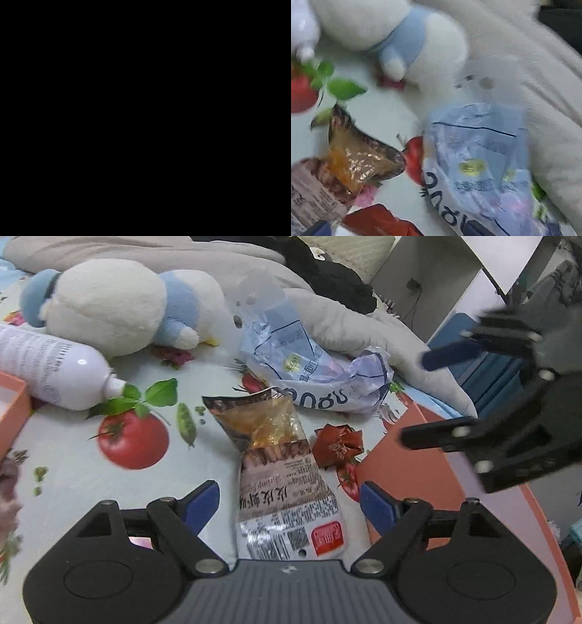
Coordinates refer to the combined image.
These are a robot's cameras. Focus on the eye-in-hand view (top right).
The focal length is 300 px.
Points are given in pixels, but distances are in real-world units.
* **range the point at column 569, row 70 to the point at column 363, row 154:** 0.471 m
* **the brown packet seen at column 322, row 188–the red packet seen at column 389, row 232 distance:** 0.078 m
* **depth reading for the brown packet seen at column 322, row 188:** 0.260 m
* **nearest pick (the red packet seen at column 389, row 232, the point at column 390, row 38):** the red packet seen at column 389, row 232
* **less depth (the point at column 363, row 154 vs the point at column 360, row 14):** the point at column 363, row 154
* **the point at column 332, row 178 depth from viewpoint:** 0.266 m
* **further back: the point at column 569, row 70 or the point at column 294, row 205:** the point at column 569, row 70
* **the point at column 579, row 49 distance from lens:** 0.650 m
